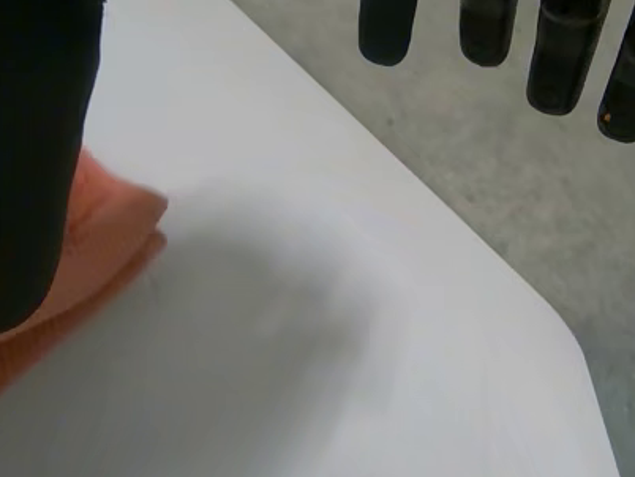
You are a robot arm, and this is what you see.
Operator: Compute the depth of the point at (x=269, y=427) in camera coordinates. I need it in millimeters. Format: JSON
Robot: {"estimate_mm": 182}
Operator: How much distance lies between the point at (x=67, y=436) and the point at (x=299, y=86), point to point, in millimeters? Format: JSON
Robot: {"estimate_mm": 386}
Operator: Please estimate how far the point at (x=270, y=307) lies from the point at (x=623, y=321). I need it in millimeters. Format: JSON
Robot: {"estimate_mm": 431}
